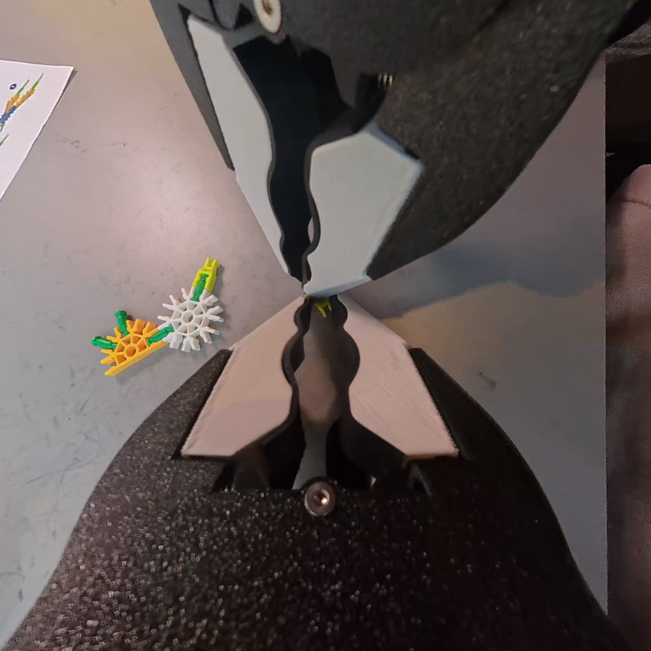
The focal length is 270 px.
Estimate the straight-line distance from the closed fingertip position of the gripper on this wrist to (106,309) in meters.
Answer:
0.14

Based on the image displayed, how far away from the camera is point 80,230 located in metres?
0.19

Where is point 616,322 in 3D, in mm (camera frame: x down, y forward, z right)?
(-1, 136, 144)

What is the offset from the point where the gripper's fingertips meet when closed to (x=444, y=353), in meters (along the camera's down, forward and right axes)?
(0.029, -0.013, 0.061)

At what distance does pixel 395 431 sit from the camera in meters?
0.07

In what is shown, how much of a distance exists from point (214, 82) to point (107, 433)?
17.7cm

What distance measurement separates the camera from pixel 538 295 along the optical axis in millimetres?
140

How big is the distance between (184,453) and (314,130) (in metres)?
0.09

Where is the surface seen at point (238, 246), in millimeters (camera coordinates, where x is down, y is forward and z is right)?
(-49, 171, -55)

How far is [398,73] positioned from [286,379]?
7.3cm

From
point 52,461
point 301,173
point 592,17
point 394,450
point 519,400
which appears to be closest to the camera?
point 592,17

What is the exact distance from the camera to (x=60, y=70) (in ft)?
0.75

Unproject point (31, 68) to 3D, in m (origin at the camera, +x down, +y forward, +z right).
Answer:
(-0.221, 0.235, -0.253)

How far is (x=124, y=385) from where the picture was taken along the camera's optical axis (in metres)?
0.16

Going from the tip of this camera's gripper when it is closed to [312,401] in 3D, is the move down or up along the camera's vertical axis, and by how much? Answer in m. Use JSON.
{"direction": "down", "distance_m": 0.055}

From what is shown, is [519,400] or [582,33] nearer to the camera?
[582,33]

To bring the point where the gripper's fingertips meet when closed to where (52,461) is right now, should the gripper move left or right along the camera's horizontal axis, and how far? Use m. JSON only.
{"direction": "left", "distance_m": 0.155}

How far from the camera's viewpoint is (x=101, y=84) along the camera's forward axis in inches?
8.64

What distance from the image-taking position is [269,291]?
161mm

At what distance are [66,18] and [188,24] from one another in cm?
33.9

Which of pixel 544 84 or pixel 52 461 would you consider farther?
pixel 52 461

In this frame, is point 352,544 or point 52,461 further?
point 52,461

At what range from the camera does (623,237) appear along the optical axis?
0.472 ft

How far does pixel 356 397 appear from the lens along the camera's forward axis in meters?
0.08

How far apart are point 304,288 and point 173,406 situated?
0.07m

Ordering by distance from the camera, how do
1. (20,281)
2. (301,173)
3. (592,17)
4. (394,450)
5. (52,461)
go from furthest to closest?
1. (20,281)
2. (52,461)
3. (301,173)
4. (394,450)
5. (592,17)
